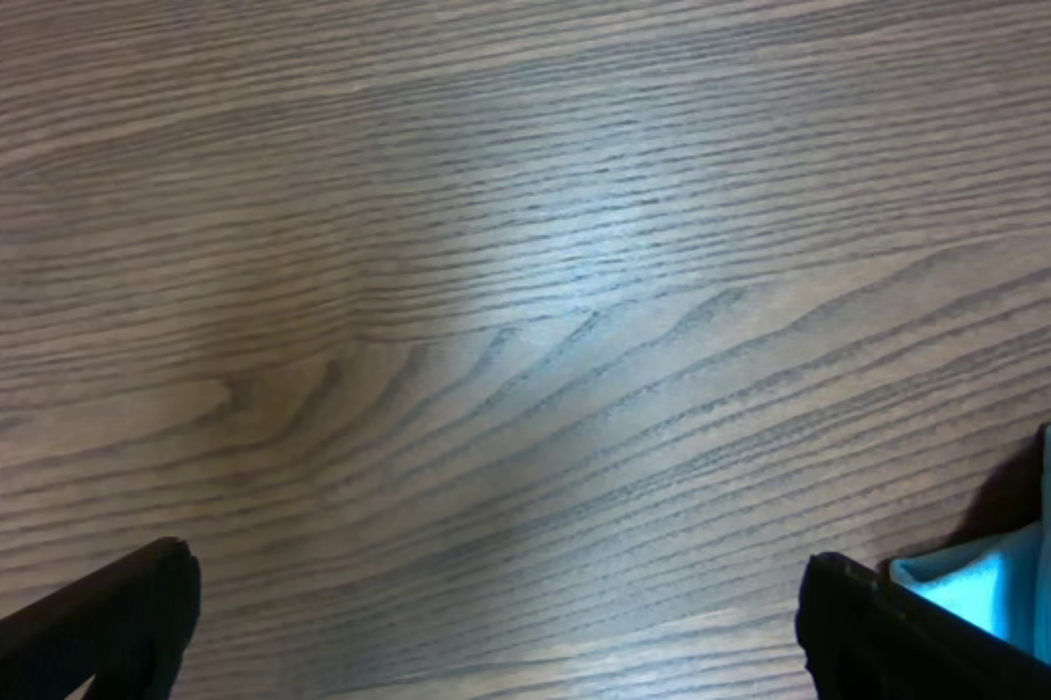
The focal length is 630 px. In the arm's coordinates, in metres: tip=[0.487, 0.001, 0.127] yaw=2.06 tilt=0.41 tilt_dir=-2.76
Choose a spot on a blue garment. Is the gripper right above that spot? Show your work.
Blue garment: at (1003, 580)
Where the gripper would land: (482, 429)
Offset right in the image ≈ 0.190 m
Offset up in the image ≈ -0.055 m
Image right, in the arm's axes = (cos(yaw), sin(yaw)) = (cos(2.06), sin(2.06)) = (-0.470, 0.883)
Image up, in the arm's axes = (-sin(yaw), cos(yaw)) = (-0.883, -0.470)
Move = offset right * image right + offset up * image up = 0.190 * (-0.470, 0.883) + (-0.055) * (-0.883, -0.470) = (-0.041, 0.194) m
New position = tip + move = (0.487, 0.001) + (-0.041, 0.194) = (0.446, 0.195) m
Length of the move = sqrt((-0.041)^2 + 0.194^2) = 0.198 m
Lined up (within 0.02 m)? 0.198 >= 0.02, so no
